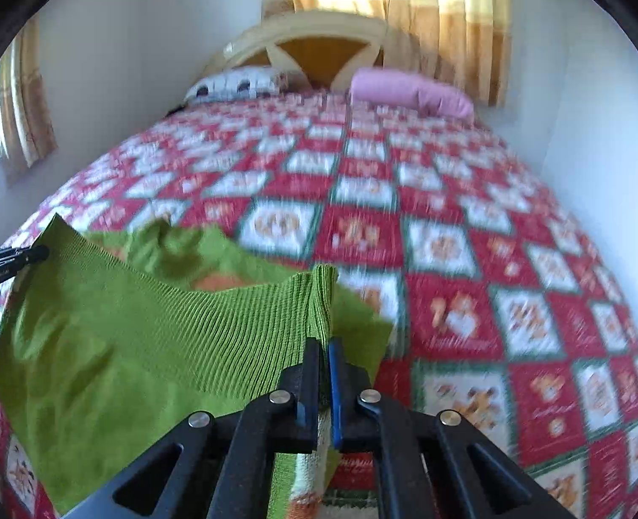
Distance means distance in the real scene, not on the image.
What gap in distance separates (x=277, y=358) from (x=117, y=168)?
0.65 metres

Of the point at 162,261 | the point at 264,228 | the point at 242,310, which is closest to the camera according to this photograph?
the point at 242,310

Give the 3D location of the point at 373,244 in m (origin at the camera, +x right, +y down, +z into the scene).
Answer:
(0.056, -0.016, 0.270)

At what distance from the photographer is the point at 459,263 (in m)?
0.25

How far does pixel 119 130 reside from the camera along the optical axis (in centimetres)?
130.5

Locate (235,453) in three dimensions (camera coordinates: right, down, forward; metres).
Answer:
(-0.020, 0.046, 0.047)

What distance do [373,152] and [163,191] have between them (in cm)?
37.7

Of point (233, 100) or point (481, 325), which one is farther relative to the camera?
point (233, 100)

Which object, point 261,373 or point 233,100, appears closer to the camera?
point 261,373

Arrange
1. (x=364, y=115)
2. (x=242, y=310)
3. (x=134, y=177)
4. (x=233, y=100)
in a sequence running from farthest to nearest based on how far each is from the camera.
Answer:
(x=233, y=100), (x=364, y=115), (x=134, y=177), (x=242, y=310)

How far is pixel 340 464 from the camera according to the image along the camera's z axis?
117mm

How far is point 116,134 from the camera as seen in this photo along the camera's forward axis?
1284 mm

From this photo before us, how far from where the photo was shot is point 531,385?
0.15 m

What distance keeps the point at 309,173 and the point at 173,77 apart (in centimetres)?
187.8

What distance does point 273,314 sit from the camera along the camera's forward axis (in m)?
0.17

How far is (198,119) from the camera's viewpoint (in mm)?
777

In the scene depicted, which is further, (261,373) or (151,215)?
(151,215)

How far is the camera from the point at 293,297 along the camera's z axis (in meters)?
0.17

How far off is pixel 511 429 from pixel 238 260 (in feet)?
0.91

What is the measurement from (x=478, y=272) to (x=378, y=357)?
0.16 metres

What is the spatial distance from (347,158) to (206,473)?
0.45m

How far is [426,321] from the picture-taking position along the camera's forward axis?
0.659 ft

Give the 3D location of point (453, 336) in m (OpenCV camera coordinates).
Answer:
(0.112, 0.062, 0.189)
